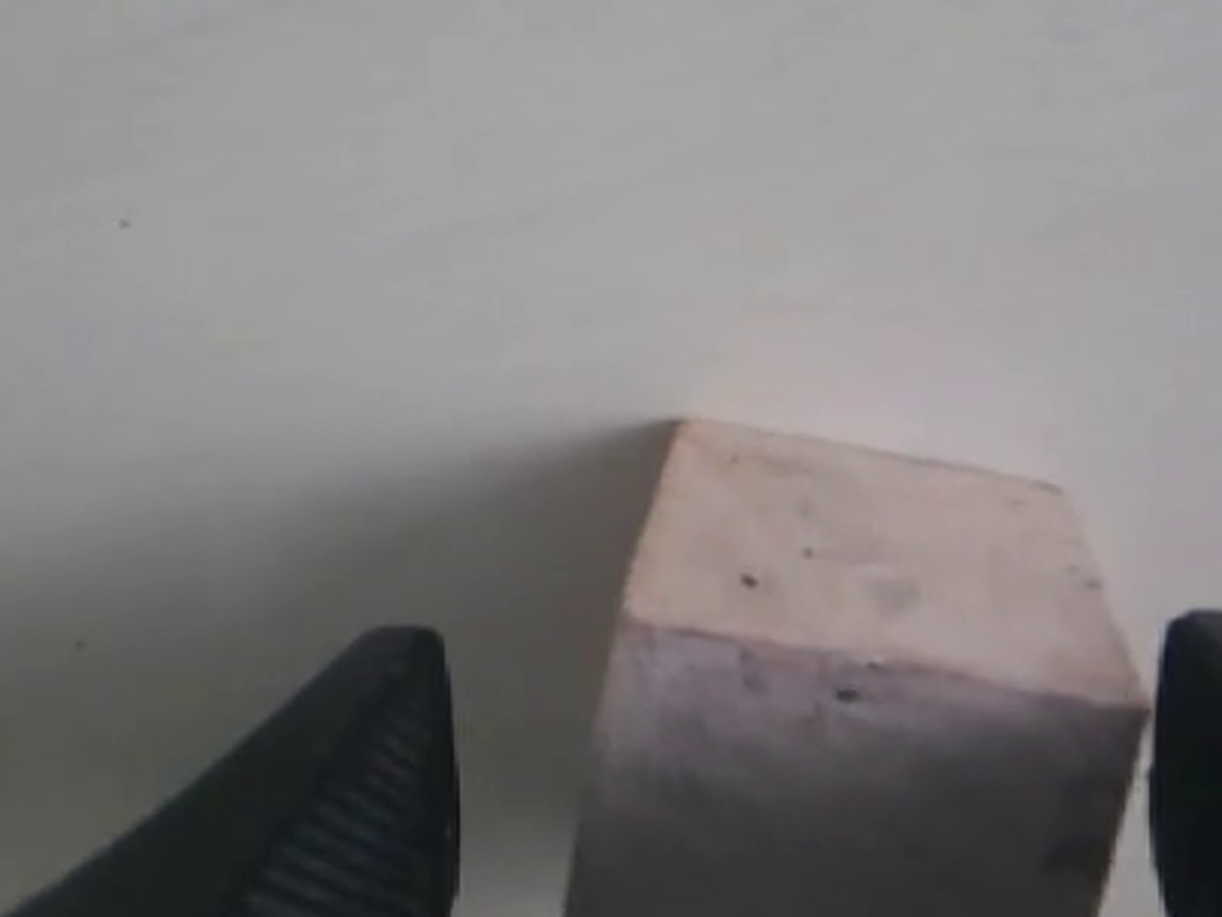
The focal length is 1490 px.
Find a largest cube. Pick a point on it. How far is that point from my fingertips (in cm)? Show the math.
Where the fingertips would meet: at (804, 745), depth: about 12.0 cm
Largest cube: at (872, 721), depth: about 10.5 cm
Forward = object depth - fingertip depth = 10.5 - 12.0 = -1.5 cm
Right of the fingertips: about 0.5 cm
Down from the fingertips: about -0.6 cm
Total distance = sqrt(forward^2 + right^2 + down^2) = sqrt((-1.5)^2 + 0.5^2 + (-0.6)^2) = 1.7 cm
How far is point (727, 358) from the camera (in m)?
0.144
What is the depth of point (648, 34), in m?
0.136
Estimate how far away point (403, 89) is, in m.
0.139
